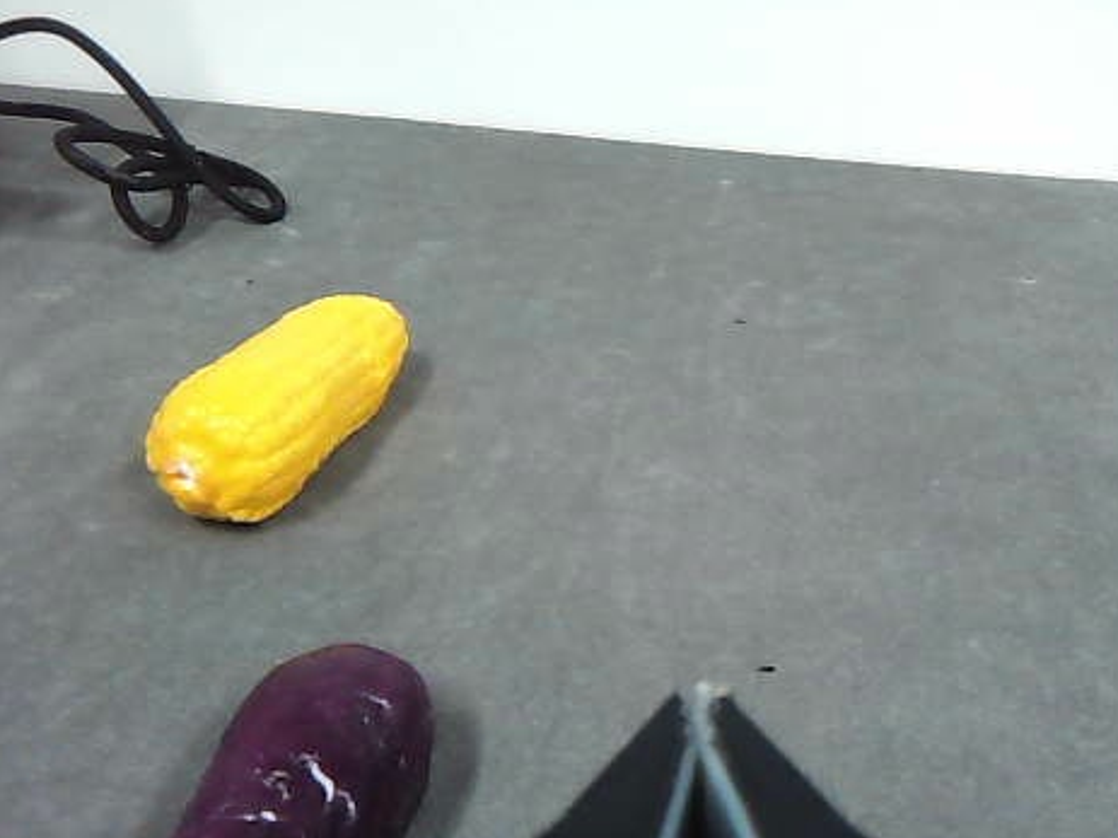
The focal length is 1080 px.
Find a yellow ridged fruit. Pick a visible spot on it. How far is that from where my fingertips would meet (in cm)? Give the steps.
Where the fingertips would meet: pixel (706, 717), depth ≈ 13.4 cm
Yellow ridged fruit: pixel (278, 409), depth ≈ 33.8 cm
Ahead = object depth − fingertip depth = 33.8 − 13.4 = 20.4 cm
Right of the fingertips ≈ -13.3 cm
Down from the fingertips ≈ -5.6 cm
Distance = √(ahead² + right² + down²) = √(20.4² + (-13.3)² + (-5.6)²) = 25.0 cm
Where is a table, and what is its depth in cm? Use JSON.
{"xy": [1073, 462], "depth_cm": 43.5}
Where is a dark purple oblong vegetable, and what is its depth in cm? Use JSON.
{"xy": [293, 793], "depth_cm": 21.0}
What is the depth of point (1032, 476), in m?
0.421
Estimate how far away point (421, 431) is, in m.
0.405
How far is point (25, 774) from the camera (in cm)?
25.8
